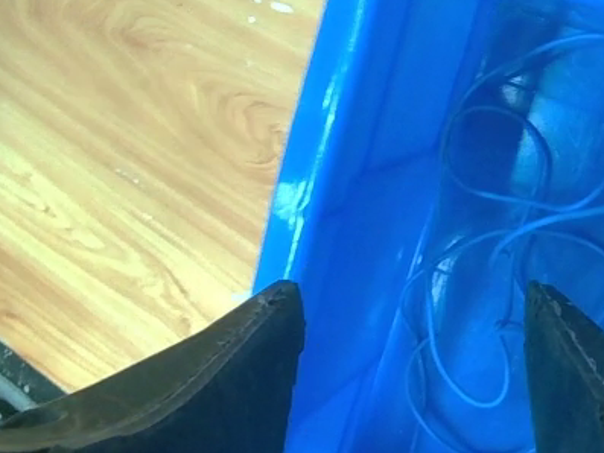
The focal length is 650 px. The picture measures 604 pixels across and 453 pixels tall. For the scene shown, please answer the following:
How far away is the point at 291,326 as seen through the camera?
0.14 meters

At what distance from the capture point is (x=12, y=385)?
367 millimetres

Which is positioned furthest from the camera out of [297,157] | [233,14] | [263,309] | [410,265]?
[233,14]

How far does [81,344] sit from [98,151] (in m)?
0.09

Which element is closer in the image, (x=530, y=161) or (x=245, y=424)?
(x=245, y=424)

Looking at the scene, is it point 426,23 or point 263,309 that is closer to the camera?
point 263,309

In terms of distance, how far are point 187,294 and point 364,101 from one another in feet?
0.54

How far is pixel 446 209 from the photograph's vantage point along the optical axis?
0.685ft

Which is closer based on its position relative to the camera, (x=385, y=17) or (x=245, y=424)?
(x=245, y=424)

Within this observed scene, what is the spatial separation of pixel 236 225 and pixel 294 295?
0.415 feet

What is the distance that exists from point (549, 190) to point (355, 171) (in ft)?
0.24

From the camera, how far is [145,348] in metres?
0.31

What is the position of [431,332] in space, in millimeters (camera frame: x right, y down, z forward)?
(45, 37, 225)

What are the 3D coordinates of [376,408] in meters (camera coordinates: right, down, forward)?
(0.028, 0.067, 0.241)

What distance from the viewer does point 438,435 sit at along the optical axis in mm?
232

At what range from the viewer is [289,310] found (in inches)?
5.58

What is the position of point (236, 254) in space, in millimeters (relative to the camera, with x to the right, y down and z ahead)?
(-25, 11, 272)

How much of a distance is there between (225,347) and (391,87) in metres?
0.08

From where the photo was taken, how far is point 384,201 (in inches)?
7.04

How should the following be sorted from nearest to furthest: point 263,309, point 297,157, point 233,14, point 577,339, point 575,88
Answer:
point 577,339, point 263,309, point 297,157, point 575,88, point 233,14

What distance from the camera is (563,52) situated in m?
0.18

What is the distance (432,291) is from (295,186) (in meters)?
0.09

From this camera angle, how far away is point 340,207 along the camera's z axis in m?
0.16
